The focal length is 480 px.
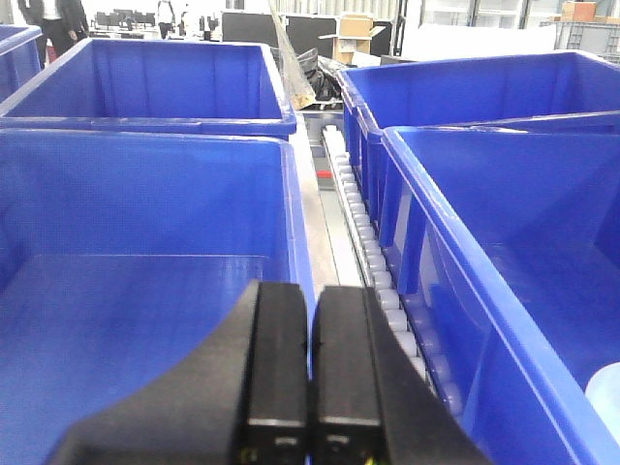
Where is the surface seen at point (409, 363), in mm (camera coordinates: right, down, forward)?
(21, 29, 91)

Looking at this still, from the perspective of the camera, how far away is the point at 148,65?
3.065ft

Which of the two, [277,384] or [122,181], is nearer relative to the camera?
[277,384]

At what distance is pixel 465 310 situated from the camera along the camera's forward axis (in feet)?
1.252

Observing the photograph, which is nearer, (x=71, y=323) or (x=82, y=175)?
(x=71, y=323)

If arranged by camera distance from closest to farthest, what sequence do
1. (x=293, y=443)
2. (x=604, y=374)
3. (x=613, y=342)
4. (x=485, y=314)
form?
(x=293, y=443) < (x=485, y=314) < (x=604, y=374) < (x=613, y=342)

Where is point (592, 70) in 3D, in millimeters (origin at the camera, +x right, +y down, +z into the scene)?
(529, -253, 869)

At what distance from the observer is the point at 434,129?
0.585 m

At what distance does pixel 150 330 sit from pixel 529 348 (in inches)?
13.74

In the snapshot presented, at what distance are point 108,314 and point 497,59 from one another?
0.808 m

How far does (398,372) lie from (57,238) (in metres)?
0.556

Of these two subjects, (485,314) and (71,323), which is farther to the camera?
(71,323)

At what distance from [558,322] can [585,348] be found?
0.041m

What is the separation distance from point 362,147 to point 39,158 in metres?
0.424

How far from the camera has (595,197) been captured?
64.2 centimetres

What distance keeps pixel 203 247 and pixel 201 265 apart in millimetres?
24

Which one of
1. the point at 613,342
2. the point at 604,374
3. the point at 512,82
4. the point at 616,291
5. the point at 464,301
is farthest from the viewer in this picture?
the point at 512,82

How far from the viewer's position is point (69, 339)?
1.515 feet

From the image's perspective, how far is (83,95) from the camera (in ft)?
2.723

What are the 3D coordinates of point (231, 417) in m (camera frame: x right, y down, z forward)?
(-0.009, 0.029, 0.067)

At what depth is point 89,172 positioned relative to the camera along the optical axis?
52.3 cm

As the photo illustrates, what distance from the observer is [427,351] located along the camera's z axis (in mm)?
484

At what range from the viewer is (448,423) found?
7.5 centimetres
